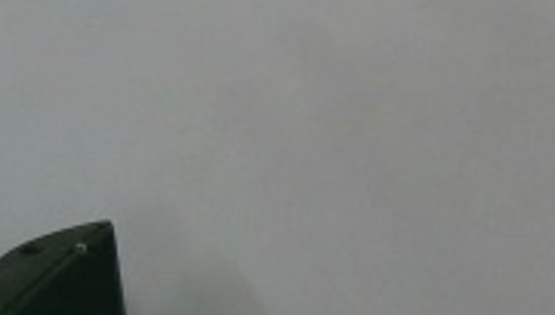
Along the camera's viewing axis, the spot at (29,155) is 121 millimetres out.
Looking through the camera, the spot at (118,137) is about 120 millimetres away.
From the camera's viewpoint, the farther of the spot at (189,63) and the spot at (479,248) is the spot at (189,63).
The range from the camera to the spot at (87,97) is 125 millimetres.
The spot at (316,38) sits 125 millimetres from the camera.
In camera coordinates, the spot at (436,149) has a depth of 109 millimetres.
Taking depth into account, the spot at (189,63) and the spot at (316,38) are 23 millimetres apart.
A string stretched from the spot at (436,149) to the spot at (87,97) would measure 62 millimetres.
